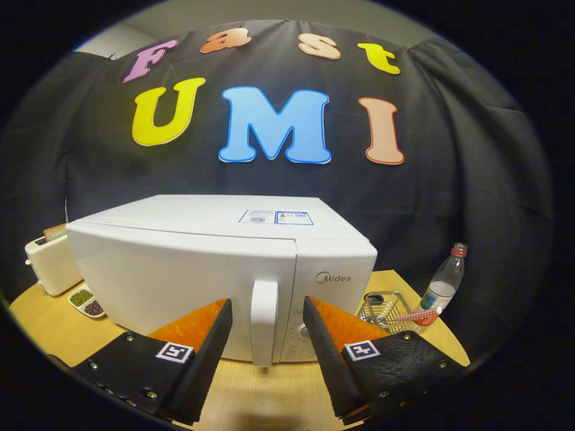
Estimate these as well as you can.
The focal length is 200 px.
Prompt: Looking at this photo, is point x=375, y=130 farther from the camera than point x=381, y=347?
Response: yes

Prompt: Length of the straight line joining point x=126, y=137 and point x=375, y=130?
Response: 885 millimeters

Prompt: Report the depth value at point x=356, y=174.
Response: 575 millimeters

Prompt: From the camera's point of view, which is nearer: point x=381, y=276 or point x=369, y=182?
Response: point x=381, y=276

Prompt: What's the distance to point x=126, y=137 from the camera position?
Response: 488 millimeters

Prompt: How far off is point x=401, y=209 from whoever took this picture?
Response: 585 millimeters

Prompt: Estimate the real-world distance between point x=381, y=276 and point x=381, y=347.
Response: 481 millimeters

